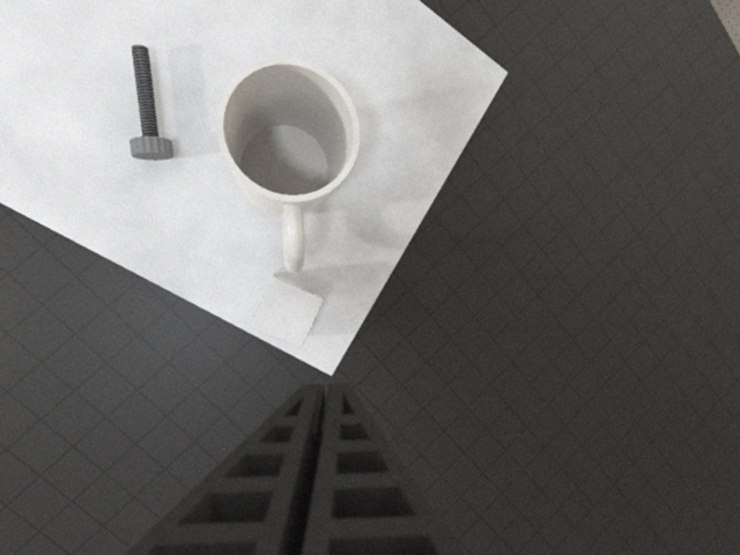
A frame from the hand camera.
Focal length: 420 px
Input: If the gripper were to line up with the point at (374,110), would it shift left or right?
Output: right
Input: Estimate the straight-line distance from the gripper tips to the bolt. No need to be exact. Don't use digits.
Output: two hundred thirty-nine millimetres
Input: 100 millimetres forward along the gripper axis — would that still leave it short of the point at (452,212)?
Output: yes
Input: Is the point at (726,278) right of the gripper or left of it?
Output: right
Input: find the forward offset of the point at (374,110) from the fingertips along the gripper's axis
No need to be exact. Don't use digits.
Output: two hundred thirty-five millimetres
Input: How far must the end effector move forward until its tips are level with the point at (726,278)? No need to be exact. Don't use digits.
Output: two hundred seventy-two millimetres
